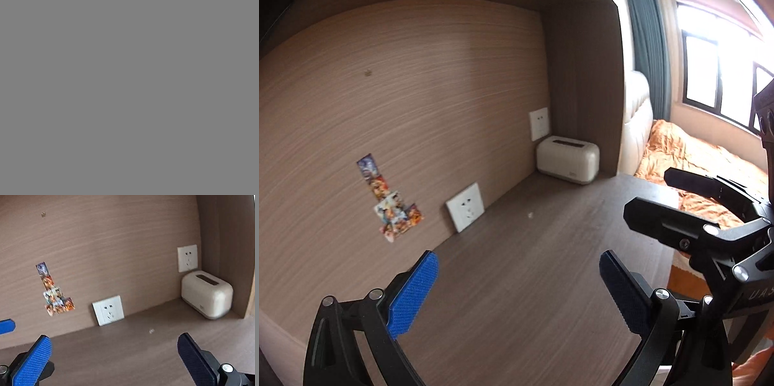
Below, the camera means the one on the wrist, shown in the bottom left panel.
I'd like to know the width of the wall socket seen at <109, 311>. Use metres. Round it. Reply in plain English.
Side to side, the width of the wall socket seen at <109, 311> is about 0.09 metres.

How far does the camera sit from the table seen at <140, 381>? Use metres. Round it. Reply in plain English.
The camera sees the table seen at <140, 381> at a depth of 0.29 metres.

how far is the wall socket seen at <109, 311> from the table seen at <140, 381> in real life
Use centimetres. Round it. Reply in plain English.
The straight-line distance between the table seen at <140, 381> and the wall socket seen at <109, 311> is 24 centimetres.

